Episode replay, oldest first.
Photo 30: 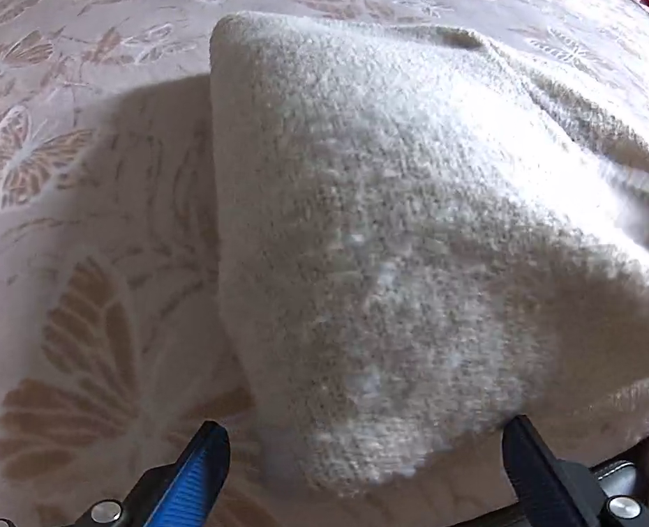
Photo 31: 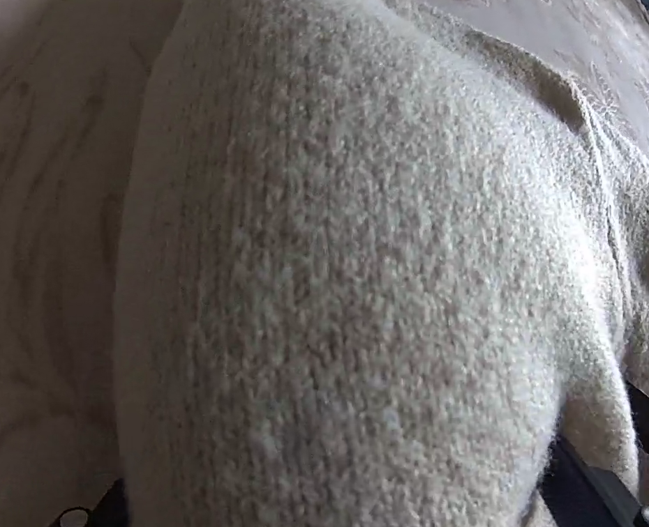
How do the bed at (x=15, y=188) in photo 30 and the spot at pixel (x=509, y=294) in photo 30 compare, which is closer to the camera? That would be the spot at pixel (x=509, y=294) in photo 30.
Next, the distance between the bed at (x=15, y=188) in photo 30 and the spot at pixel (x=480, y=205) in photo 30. 23.6 centimetres
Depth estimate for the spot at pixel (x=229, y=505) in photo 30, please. Close to 13.8 centimetres.
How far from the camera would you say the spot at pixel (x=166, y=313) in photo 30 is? I'd estimate 16.9 centimetres.
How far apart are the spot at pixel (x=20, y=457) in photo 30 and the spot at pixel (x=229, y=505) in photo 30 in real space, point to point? The distance is about 9.1 centimetres.
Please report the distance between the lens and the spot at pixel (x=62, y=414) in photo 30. 14.1 centimetres, roughly.
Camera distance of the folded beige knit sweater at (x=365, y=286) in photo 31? It's about 6.9 centimetres away.
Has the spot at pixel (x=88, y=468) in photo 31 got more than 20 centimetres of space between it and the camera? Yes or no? No
